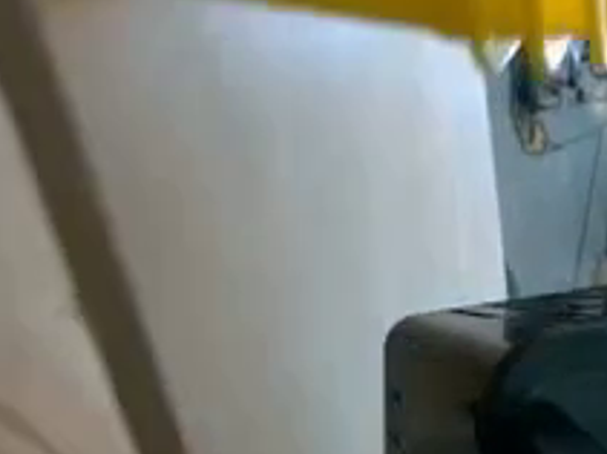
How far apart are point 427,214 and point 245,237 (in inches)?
4.04

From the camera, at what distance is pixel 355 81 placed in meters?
0.229

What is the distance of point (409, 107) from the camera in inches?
10.28

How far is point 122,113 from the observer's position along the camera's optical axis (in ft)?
0.491

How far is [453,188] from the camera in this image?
29.6cm

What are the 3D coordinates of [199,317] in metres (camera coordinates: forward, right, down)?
(0.171, -0.018, 0.017)

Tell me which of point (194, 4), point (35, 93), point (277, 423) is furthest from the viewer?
point (277, 423)

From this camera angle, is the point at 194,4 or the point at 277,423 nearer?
the point at 194,4

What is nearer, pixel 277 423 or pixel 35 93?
pixel 35 93

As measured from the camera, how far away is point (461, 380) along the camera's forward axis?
10.3cm

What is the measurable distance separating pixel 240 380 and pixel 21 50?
78 millimetres

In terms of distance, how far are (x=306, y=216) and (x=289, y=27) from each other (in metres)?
0.041

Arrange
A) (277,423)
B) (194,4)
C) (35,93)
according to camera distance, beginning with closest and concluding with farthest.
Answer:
(35,93) < (194,4) < (277,423)

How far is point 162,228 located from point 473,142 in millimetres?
175

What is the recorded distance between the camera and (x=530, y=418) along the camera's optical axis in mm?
93

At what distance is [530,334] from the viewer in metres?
0.100

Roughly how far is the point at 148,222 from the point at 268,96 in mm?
46

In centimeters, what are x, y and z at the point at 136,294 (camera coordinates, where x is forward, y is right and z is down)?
(15.5, -2.7, 1.1)

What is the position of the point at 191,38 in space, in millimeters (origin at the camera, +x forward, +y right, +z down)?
(166, -19, -32)

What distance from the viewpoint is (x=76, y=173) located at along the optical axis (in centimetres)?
14.4

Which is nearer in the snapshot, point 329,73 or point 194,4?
point 194,4

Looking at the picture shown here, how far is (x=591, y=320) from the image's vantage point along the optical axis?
0.346ft
